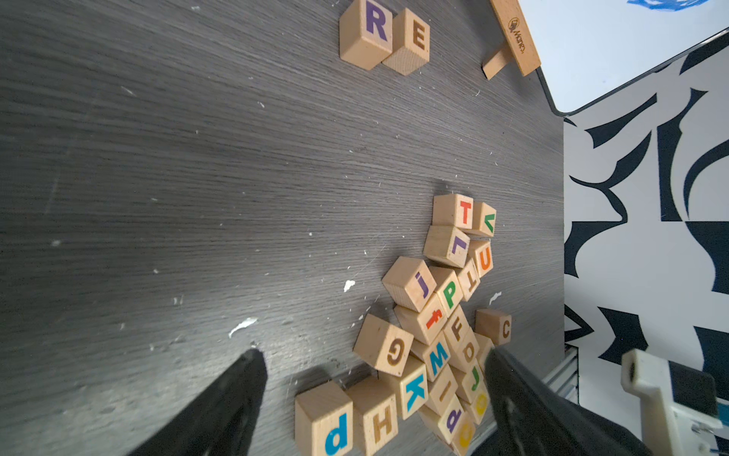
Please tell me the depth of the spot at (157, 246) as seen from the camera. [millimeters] 129 millimeters
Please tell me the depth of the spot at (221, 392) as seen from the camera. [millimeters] 71 millimeters
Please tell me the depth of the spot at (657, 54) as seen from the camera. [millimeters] 294 millimeters
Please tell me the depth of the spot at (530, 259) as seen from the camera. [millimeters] 424 millimeters
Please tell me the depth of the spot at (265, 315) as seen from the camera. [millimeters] 161 millimeters
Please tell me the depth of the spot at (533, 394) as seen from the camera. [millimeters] 70 millimeters
